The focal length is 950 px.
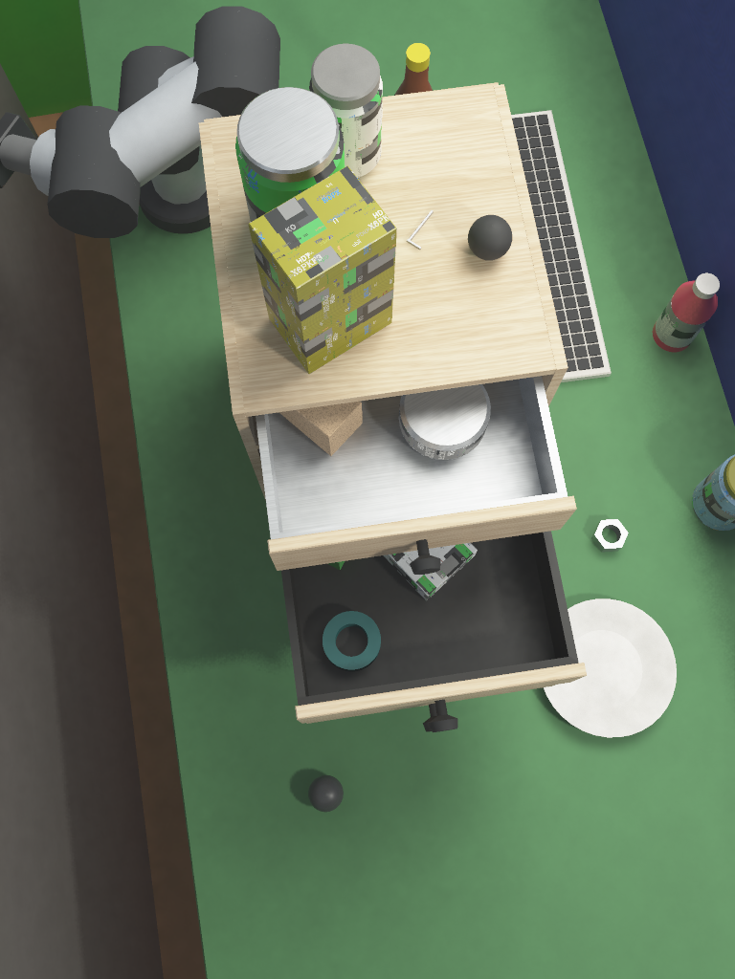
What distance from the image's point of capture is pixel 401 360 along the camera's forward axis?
2.756 ft

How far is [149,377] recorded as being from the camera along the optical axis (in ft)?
4.348

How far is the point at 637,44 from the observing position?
4.559ft

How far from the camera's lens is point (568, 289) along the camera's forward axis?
1344 millimetres

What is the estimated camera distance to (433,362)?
0.839 m

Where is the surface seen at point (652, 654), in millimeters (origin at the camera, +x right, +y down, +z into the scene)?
(361, 210, 1206)

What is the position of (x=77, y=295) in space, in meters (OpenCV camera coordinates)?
(-0.646, -0.431, 2.114)

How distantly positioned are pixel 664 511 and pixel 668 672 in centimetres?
21.6

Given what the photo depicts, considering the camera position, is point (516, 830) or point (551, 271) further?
point (551, 271)

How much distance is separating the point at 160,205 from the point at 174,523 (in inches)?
18.32

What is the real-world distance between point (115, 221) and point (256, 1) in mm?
578

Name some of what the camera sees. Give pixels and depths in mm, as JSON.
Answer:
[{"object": "can", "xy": [445, 421], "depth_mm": 878}]

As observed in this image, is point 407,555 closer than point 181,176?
Yes

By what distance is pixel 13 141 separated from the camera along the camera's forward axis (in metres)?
1.192

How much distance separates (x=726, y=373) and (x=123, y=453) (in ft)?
4.185

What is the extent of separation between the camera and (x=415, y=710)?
1.197 metres

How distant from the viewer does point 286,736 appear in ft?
3.900

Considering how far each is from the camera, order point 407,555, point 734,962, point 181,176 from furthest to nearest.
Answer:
point 181,176 → point 734,962 → point 407,555
